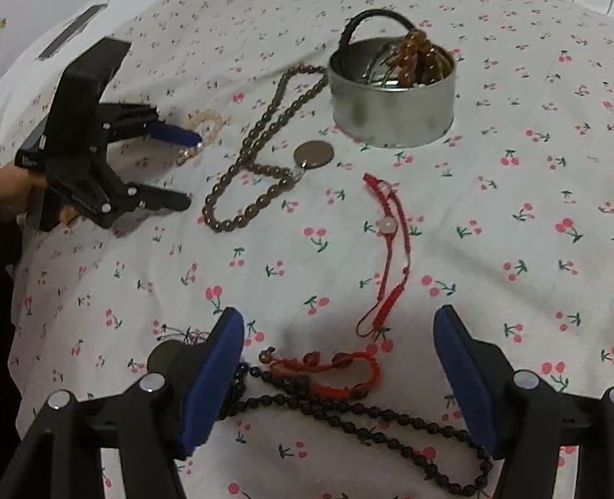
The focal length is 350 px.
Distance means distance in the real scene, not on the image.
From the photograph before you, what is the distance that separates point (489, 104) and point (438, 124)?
0.046 metres

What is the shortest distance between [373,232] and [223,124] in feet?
0.557

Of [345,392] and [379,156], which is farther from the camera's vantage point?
[379,156]

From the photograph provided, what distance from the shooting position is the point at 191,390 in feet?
0.257

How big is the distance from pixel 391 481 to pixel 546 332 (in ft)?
0.290

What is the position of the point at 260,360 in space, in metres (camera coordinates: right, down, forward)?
(-0.023, 0.053, 0.163)

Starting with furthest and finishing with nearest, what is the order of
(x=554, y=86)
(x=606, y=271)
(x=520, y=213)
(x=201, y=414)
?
(x=554, y=86)
(x=520, y=213)
(x=606, y=271)
(x=201, y=414)

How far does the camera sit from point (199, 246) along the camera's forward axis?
20.9 centimetres

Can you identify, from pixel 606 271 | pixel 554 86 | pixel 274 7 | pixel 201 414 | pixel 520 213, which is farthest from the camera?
pixel 274 7

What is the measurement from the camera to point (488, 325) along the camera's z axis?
132 millimetres

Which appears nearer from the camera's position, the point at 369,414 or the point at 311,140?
the point at 369,414

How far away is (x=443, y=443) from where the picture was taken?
119 mm

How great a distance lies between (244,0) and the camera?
0.412 m

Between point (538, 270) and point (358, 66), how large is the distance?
0.182m

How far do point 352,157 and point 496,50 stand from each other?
0.530ft

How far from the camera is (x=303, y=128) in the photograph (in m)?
0.229

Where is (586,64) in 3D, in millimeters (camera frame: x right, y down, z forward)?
(216, -144, 179)

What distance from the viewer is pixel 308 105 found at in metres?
0.244

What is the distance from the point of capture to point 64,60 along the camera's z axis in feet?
1.263

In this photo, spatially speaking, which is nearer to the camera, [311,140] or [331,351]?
[331,351]

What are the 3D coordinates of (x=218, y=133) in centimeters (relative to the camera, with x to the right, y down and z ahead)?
(-7.2, -9.2, 26.5)

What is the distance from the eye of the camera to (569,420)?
59 millimetres

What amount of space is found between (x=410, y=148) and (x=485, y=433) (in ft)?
0.541
